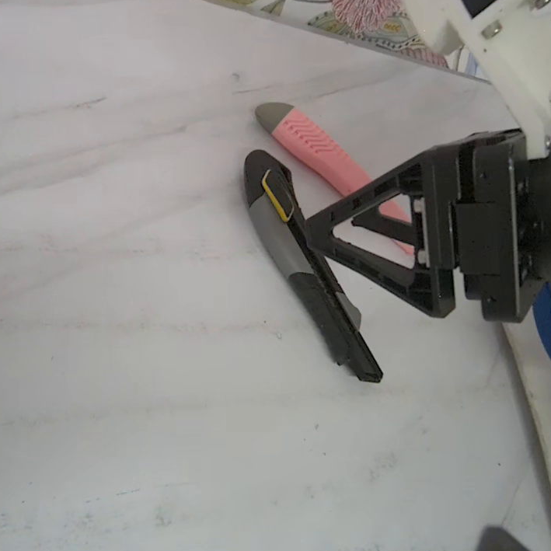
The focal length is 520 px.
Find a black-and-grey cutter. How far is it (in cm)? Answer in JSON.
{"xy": [275, 213], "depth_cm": 32.6}
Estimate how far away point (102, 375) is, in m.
0.252
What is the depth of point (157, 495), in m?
0.238
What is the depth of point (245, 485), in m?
0.258
